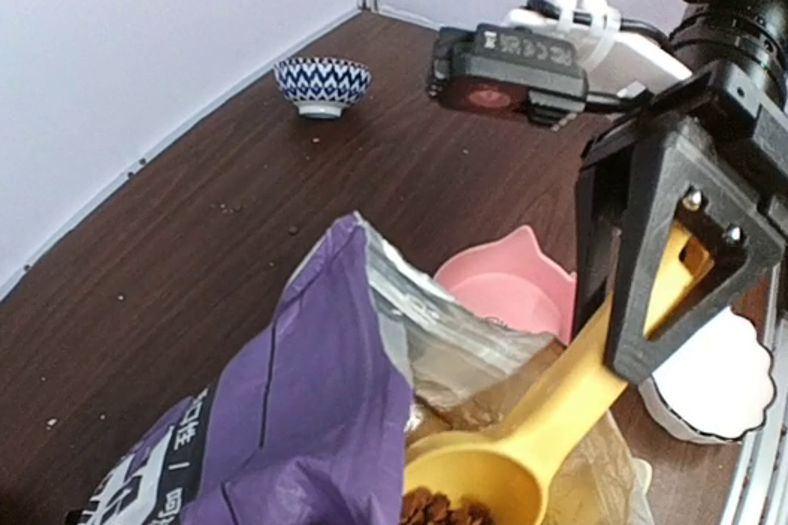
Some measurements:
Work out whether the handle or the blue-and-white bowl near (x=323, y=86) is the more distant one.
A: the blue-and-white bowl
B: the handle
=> A
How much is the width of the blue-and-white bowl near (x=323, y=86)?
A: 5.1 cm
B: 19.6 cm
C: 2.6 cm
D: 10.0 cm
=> D
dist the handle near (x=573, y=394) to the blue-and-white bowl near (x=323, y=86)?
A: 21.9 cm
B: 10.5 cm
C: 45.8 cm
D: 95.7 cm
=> C
